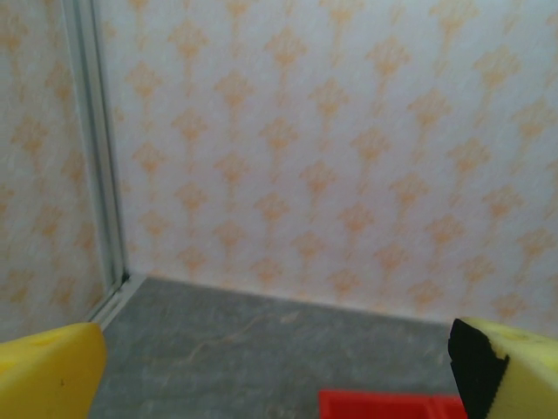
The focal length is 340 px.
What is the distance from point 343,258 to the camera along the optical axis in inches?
23.66

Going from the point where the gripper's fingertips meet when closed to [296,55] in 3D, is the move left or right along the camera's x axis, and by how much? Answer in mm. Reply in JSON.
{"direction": "right", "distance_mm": 30}

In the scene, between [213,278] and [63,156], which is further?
[213,278]

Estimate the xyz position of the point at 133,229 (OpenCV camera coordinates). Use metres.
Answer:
(-0.265, 0.035, 0.642)

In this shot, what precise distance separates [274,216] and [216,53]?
0.881 feet

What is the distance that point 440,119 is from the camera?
0.49 metres

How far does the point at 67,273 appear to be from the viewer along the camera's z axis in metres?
0.55

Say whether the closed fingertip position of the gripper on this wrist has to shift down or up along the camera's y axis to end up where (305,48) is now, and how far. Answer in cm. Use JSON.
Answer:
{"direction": "up", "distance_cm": 26.2}

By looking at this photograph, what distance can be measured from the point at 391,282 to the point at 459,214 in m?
0.16

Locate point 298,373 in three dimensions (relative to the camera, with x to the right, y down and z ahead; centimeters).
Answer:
(3.3, 22.6, 47.5)

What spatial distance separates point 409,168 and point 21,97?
53.5 centimetres

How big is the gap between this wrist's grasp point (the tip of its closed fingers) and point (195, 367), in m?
0.43

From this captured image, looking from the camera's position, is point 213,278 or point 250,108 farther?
point 213,278

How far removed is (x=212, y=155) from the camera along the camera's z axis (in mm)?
563

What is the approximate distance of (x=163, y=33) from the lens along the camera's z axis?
19.66 inches

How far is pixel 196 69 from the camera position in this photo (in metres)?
0.51

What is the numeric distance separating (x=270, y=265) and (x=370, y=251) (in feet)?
0.59

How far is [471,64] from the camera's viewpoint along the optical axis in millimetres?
458

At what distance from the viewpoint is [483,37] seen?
17.50 inches

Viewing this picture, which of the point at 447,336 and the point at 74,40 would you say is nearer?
the point at 74,40

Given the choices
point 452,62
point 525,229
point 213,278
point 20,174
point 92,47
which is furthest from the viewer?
point 213,278

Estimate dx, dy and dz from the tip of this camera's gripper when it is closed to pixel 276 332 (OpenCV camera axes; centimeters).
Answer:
(0.2, 15.8, 45.0)

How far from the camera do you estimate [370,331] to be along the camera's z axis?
1.842 ft

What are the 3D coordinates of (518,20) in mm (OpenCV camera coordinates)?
(309, -241, 432)

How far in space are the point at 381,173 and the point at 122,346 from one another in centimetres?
46.7

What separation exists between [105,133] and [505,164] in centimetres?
61.8

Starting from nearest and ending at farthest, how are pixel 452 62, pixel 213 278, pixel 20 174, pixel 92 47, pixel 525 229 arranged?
pixel 20 174
pixel 452 62
pixel 92 47
pixel 525 229
pixel 213 278
